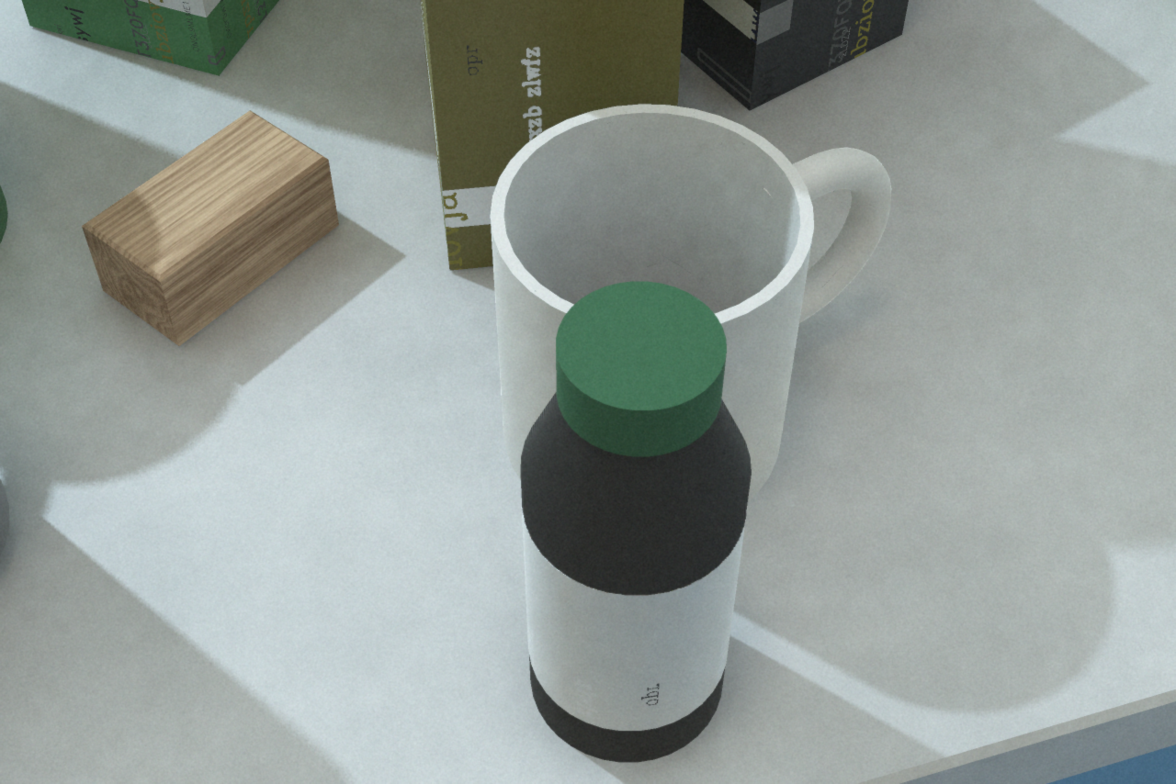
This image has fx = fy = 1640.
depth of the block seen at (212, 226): 16.9 inches.
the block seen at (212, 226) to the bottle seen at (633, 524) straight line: 7.2 inches.
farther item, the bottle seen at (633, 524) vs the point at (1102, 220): The point at (1102, 220).
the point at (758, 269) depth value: 15.9 inches.
